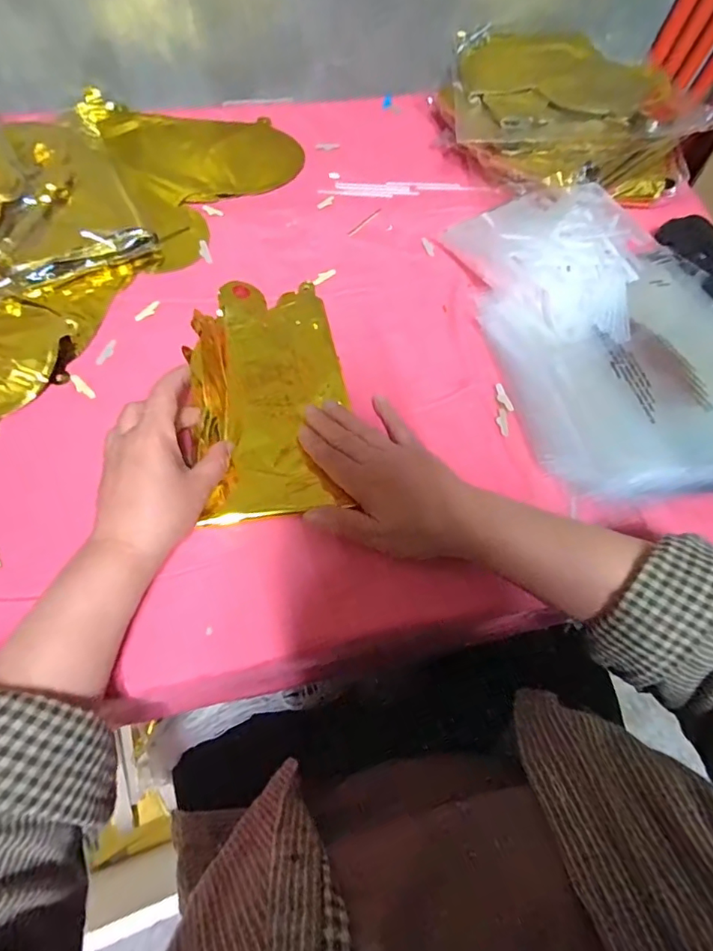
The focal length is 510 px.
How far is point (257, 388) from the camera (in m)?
0.39
